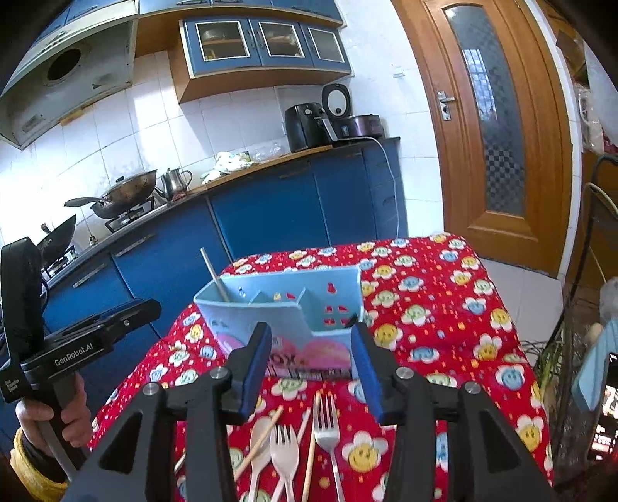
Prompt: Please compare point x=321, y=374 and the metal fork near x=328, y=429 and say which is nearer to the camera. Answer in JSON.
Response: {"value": "metal fork near x=328, y=429"}

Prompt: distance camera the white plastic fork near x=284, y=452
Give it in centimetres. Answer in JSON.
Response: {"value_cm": 16.4}

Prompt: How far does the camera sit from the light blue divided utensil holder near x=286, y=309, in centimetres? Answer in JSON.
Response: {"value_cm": 20.9}

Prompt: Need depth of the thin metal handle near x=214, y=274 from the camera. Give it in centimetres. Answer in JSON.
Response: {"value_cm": 29.8}

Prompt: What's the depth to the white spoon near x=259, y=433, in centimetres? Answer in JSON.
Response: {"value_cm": 19.1}

